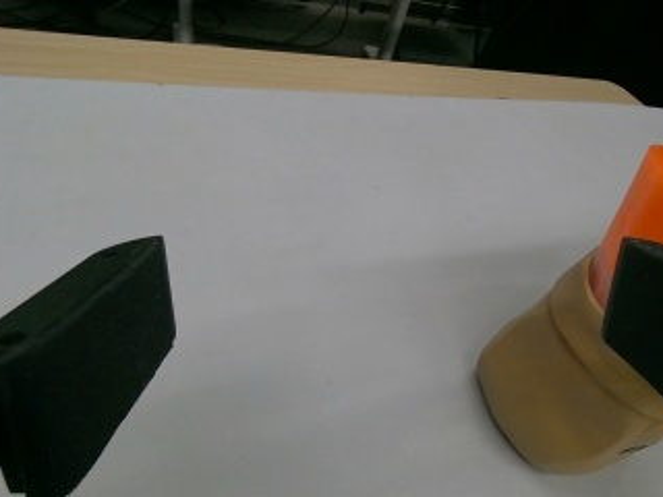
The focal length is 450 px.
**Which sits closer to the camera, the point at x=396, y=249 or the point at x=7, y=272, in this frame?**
The point at x=7, y=272.

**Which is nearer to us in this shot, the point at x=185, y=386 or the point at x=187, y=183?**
The point at x=185, y=386.

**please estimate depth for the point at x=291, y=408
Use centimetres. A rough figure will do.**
19 centimetres.

